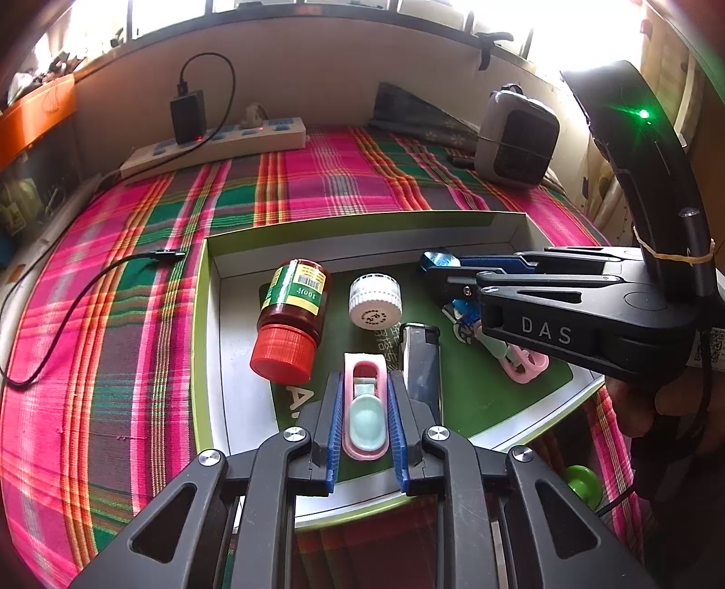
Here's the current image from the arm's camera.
Measured from the camera, point [514, 417] is 5.1 inches away.
Of the pair the power strip near [217, 145] and the red-capped brown bottle near [290, 312], the one farther out is the power strip.
From the lens, the grey heater near [517, 140] is about 10.2 inches away.
The estimated depth of the pink clip near [364, 407] from the camera is 4.1 inches.
Along the camera's viewing axis, point [513, 357] is 5.5 inches out.
In terms of distance to the camera, between the white-capped jar near [375, 301] and the green-rimmed cardboard tray near [362, 222] the larger belongs to the green-rimmed cardboard tray.
A string stretched from the black lighter near [421, 357] to the green-rimmed cardboard tray near [362, 222] would measure 3.4 inches.
The distance from the camera to the black lighter near [421, 357] is 5.3 inches.
